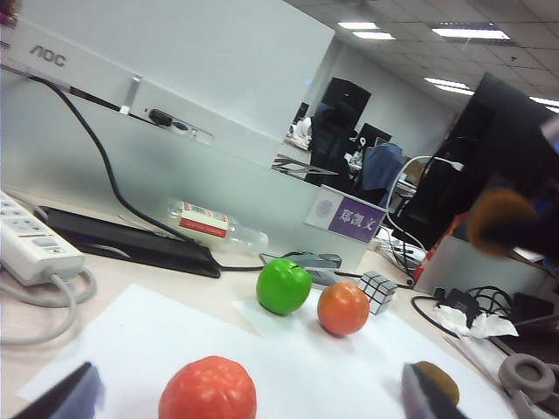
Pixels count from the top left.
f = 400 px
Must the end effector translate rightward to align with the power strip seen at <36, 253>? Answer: No.
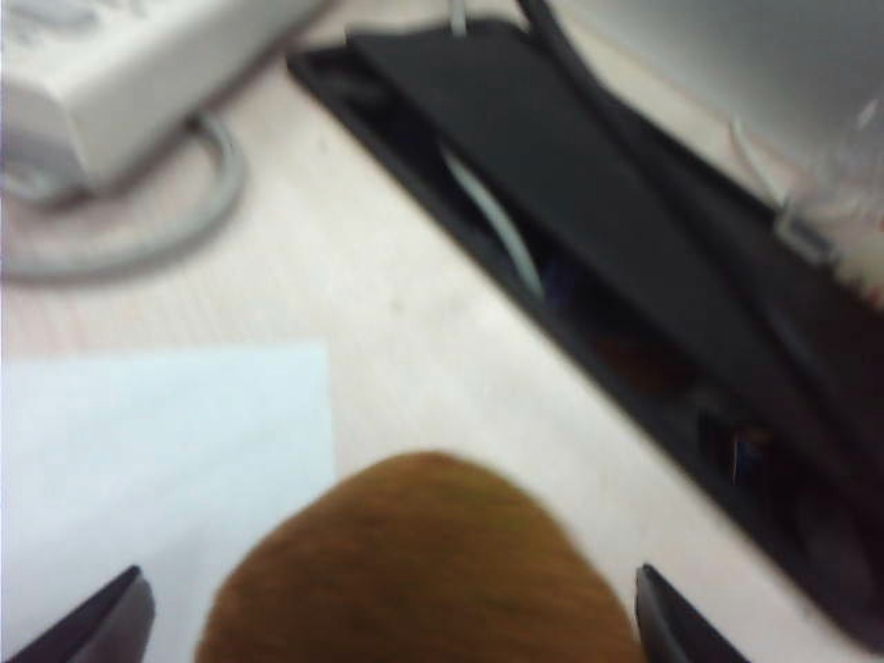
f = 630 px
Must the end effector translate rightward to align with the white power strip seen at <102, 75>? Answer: No.
